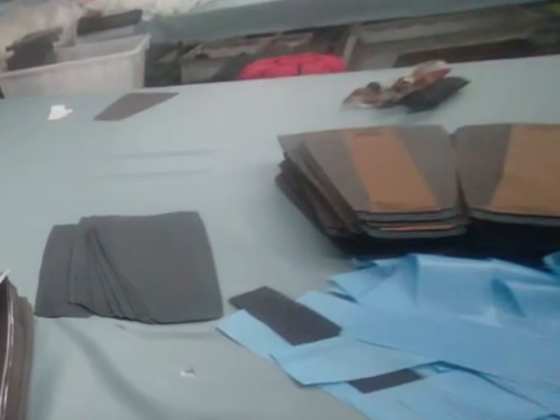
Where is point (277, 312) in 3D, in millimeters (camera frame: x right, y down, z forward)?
(5, 126, 434)

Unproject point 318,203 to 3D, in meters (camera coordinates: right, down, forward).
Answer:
(0.037, -0.006, 0.556)

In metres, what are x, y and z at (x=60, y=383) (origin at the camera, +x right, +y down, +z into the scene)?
(-0.162, 0.194, 0.302)

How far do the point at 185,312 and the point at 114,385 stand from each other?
0.125m

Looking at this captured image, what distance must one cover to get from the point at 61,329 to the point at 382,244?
1.050 feet

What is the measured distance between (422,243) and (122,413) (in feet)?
1.114

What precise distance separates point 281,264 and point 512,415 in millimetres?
230

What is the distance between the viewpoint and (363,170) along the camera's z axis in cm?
57.0

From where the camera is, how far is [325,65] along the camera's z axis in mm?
2199

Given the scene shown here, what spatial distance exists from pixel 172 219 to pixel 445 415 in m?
0.367

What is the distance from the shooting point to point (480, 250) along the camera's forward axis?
0.492 metres

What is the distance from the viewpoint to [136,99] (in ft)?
3.565

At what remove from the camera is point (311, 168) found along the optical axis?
595mm

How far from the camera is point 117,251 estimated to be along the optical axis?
0.485 m

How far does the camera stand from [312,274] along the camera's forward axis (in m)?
0.500

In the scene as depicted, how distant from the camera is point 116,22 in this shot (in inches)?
90.23

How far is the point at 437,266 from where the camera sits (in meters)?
0.477
